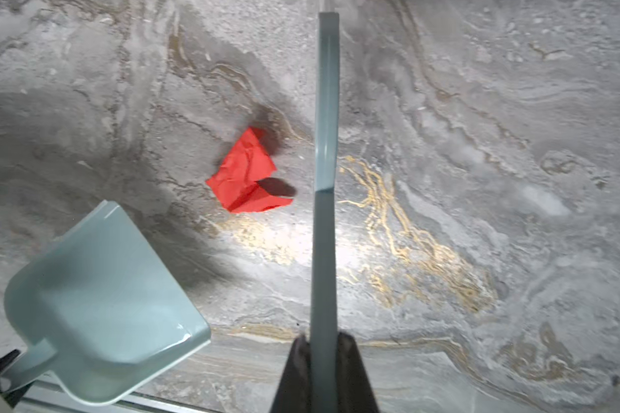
- is the pale blue plastic dustpan @ (101,312) over 7 centimetres wide
Yes or no?
= Yes.
